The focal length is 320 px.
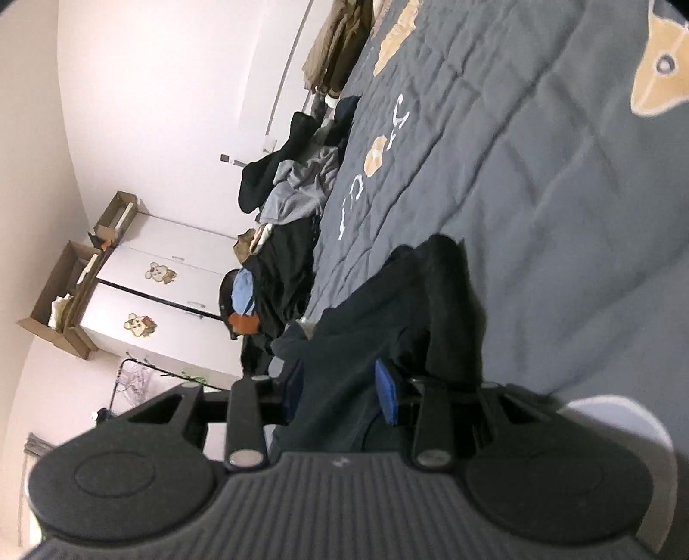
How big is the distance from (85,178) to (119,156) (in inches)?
22.08

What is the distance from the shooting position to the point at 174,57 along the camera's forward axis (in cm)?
133.0

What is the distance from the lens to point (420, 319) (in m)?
0.149

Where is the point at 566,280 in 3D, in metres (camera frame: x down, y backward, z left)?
(-0.003, -0.091, -0.079)

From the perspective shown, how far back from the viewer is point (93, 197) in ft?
7.389

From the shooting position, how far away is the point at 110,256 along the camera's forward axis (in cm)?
214.4

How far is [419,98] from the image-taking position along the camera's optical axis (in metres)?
0.280

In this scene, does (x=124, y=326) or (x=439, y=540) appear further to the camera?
(x=124, y=326)

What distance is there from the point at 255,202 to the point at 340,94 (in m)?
0.710

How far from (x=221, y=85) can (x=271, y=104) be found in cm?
33.3

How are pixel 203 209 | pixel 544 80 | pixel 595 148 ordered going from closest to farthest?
pixel 595 148
pixel 544 80
pixel 203 209

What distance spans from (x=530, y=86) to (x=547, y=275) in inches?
4.06

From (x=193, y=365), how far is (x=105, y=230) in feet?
4.398

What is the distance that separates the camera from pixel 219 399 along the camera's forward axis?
86 mm

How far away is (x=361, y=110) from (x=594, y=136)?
0.621m

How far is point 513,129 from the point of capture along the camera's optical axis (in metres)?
0.133

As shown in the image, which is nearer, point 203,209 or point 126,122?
point 126,122

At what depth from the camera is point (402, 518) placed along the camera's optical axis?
0.042 meters

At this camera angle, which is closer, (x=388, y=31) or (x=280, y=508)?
(x=280, y=508)

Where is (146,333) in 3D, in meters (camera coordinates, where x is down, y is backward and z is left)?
(0.315, -2.024, 1.401)

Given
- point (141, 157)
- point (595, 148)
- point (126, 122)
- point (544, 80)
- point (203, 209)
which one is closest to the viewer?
point (595, 148)

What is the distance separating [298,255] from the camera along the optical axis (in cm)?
60.7

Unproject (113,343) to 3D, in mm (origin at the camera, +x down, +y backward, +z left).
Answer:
(402, -1967, 1708)
